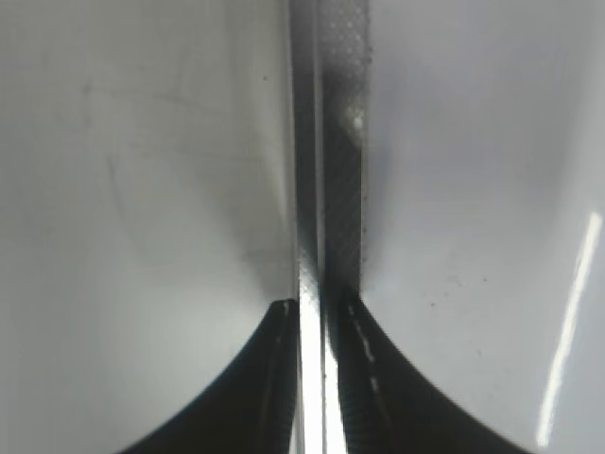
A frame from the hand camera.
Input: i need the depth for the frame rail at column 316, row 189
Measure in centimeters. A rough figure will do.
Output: The distance between the lens and the frame rail at column 316, row 189 is 11 centimeters.
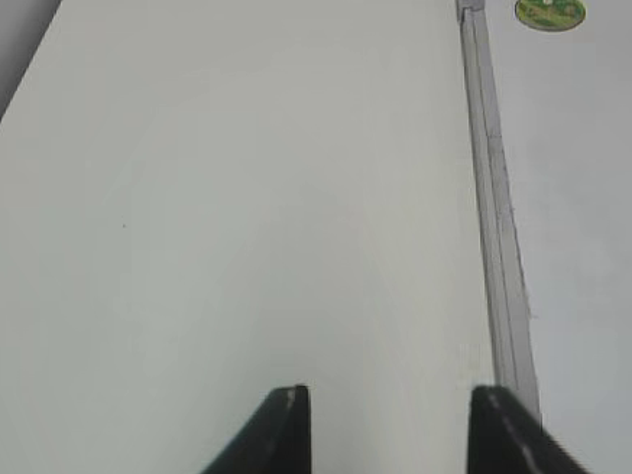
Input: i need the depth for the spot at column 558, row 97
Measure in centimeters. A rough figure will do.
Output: The distance between the lens and the spot at column 558, row 97 is 52 centimeters.
